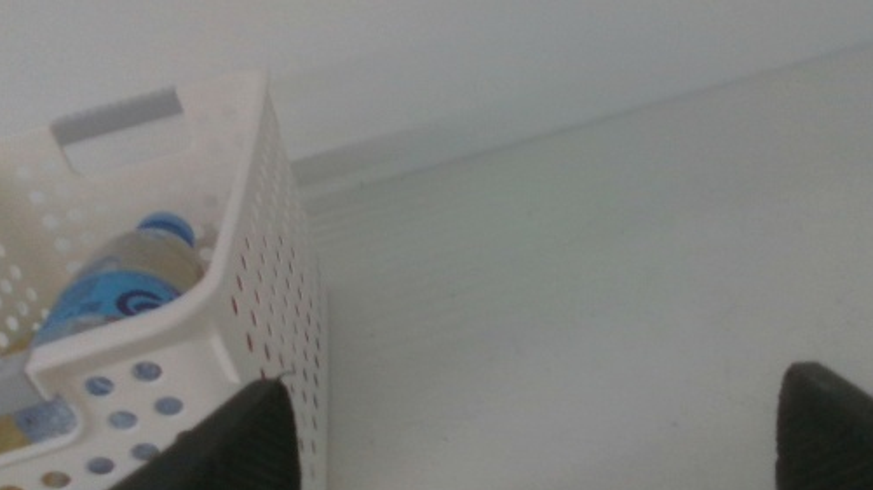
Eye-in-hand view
Is the bottle seen at (142, 269) to the gripper's left or to its right? left
Given the gripper's current pointing direction, how far ahead of the fingertips is the bottle seen at (142, 269)? Use millimetres. Digits only. 231
